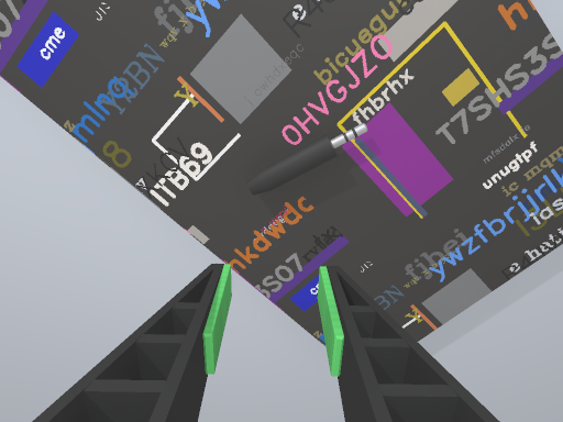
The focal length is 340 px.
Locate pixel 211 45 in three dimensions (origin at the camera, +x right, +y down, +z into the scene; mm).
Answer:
(-24, -57, 118)

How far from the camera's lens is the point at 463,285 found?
15.4 cm

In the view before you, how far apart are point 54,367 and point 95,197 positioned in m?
0.107

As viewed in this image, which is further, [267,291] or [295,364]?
[295,364]

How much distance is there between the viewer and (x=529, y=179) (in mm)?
136

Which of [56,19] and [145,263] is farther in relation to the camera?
[145,263]

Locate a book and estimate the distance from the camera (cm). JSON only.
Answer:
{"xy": [294, 80], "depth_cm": 12.2}

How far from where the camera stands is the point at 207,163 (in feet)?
0.437

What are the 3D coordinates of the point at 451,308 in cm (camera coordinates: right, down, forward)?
(7.9, 4.5, 15.9)

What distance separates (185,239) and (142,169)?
0.039 meters

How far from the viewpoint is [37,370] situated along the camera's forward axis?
0.615 feet

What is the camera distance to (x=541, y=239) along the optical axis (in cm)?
14.5

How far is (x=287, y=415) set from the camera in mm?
200

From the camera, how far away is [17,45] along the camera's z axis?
11.8 cm

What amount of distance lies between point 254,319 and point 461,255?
102 millimetres

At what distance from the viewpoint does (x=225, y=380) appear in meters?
0.190

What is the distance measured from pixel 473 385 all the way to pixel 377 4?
0.198 meters

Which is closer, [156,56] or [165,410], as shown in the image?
[165,410]
